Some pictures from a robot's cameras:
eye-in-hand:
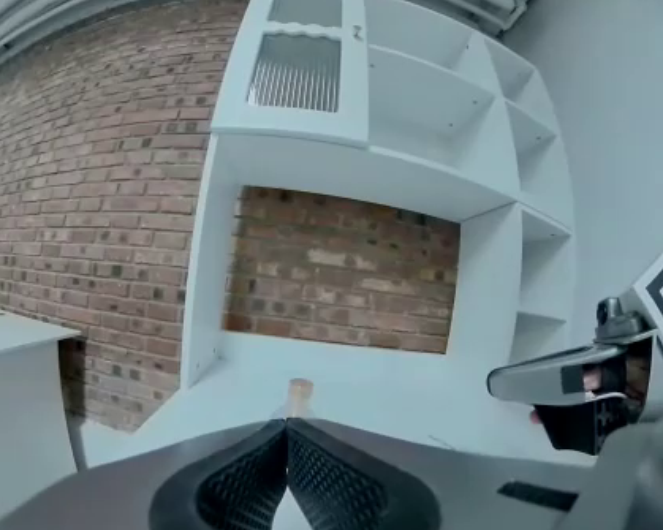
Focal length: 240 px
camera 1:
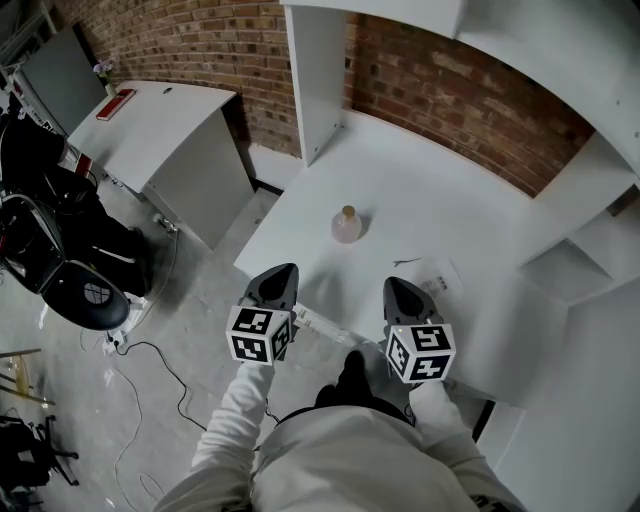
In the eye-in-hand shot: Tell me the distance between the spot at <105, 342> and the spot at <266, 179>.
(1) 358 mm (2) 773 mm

(2) 773 mm

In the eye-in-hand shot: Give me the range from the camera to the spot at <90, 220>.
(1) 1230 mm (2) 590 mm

(2) 590 mm

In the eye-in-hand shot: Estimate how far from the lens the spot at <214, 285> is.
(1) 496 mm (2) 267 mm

(1) 496 mm

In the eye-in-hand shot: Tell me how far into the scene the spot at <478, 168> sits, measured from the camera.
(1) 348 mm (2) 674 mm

(2) 674 mm

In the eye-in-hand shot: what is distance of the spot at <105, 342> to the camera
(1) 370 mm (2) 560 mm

(2) 560 mm

